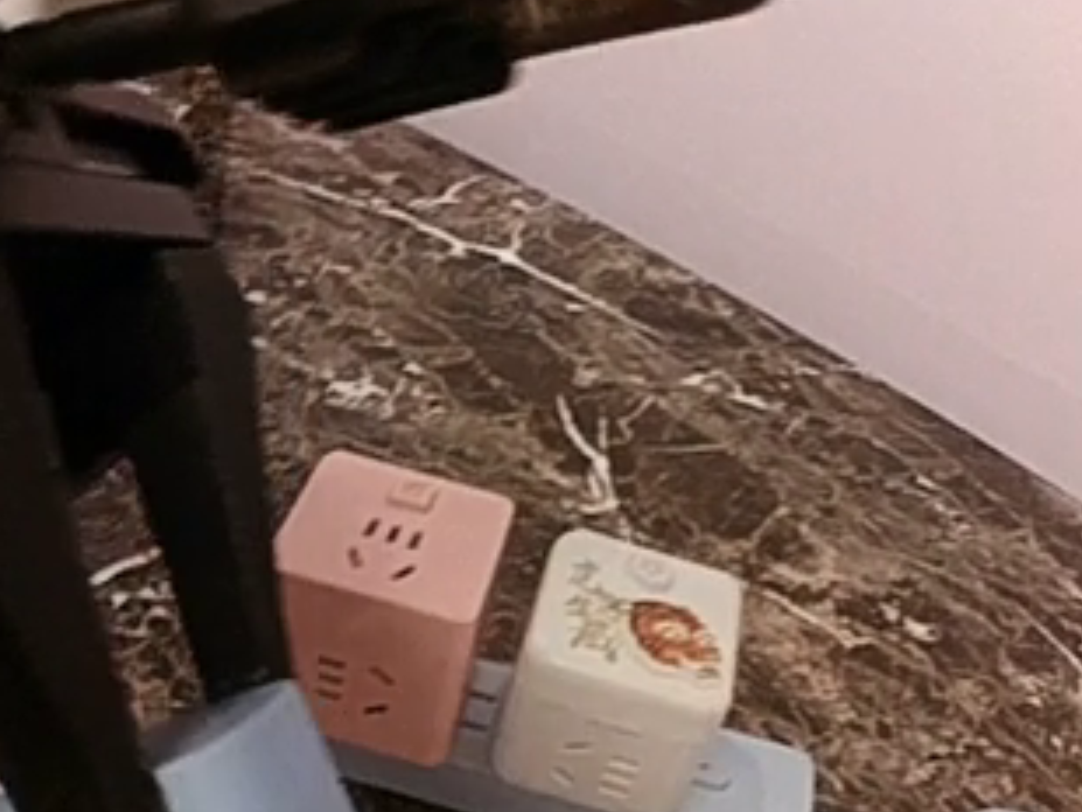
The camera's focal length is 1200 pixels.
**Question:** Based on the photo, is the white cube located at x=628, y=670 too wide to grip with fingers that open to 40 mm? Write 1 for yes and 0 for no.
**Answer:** 1

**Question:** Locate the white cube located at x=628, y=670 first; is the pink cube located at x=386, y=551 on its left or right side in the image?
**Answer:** Left

